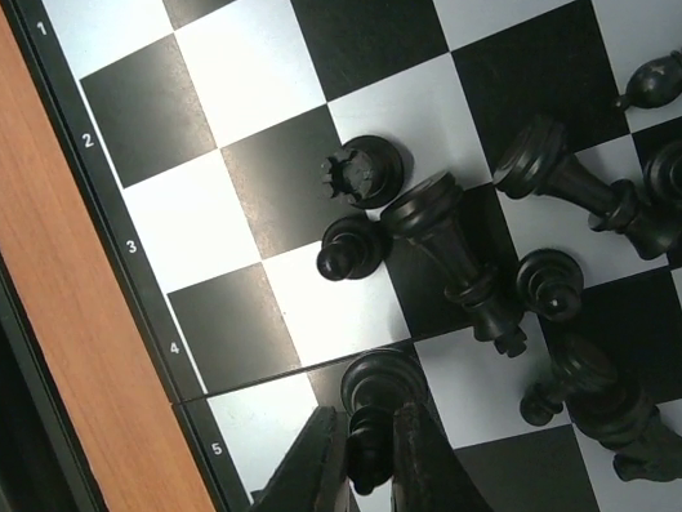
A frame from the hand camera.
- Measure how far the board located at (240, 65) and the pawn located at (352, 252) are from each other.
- 5.7 cm
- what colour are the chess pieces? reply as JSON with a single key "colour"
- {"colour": "black"}
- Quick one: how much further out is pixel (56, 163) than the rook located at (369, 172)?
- 6.6 cm
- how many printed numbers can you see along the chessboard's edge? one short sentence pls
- There are five printed numbers visible along the edge.
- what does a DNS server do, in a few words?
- Translates domain names to IP addresses
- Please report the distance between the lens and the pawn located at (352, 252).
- 11.2 cm
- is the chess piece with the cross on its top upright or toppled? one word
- Toppled
